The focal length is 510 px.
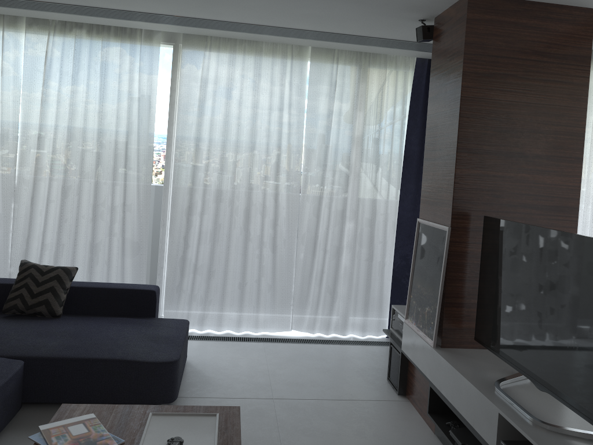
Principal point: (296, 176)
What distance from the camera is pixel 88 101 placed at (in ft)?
14.2

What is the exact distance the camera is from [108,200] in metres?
4.41

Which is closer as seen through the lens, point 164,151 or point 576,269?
point 576,269

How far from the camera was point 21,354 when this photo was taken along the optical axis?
2.92m

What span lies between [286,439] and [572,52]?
2751mm

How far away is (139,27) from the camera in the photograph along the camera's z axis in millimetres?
4241

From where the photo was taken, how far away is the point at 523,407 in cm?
225

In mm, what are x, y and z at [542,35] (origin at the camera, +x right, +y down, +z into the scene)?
(1442, -826, 2994)

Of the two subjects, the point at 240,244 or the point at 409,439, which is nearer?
the point at 409,439

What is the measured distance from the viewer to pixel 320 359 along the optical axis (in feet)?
13.2

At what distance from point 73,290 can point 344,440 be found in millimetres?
2199

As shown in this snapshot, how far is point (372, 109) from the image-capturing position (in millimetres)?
4636

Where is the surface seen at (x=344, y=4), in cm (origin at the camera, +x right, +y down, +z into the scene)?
(31, -111, 330)

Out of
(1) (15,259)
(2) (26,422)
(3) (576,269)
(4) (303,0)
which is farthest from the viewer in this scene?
(1) (15,259)

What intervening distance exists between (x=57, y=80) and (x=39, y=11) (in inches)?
23.1

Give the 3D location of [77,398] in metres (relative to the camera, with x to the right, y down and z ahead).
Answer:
(-1.26, 1.28, 2.95)

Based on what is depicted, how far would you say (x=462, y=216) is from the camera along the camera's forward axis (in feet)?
9.70

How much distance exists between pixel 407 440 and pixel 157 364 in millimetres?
1492

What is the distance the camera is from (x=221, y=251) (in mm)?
4483

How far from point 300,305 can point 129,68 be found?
254 centimetres

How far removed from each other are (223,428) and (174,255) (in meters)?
2.39

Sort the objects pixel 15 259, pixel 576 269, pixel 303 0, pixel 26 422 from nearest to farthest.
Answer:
pixel 576 269 < pixel 26 422 < pixel 303 0 < pixel 15 259

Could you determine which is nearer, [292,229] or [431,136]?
[431,136]
